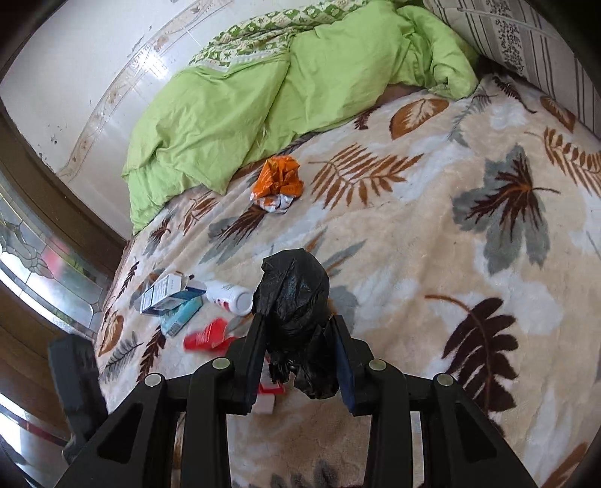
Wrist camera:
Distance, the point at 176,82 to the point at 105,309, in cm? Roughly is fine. I get 69 cm.
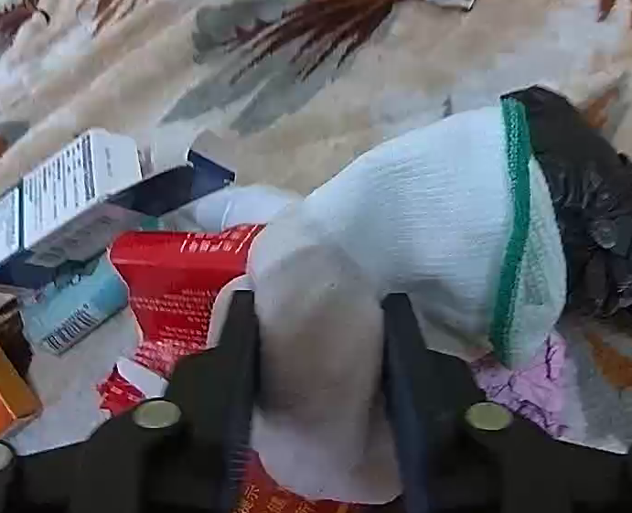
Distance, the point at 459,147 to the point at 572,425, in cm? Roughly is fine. I get 8 cm.
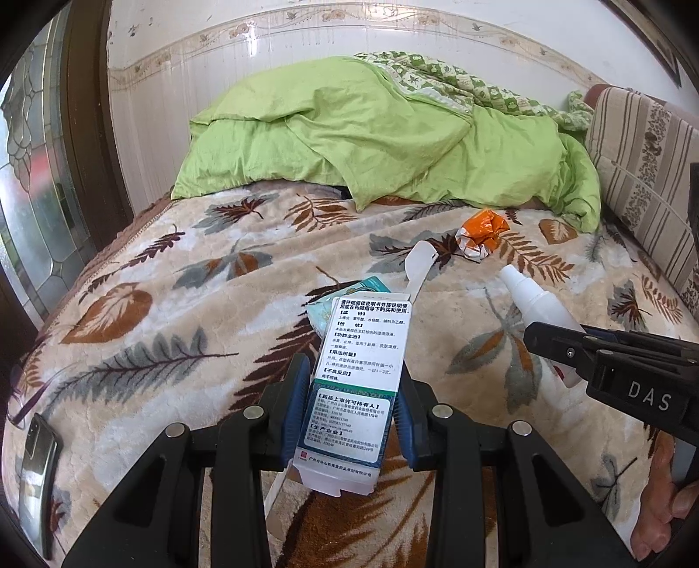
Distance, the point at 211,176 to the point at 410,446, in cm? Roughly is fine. I get 62 cm.
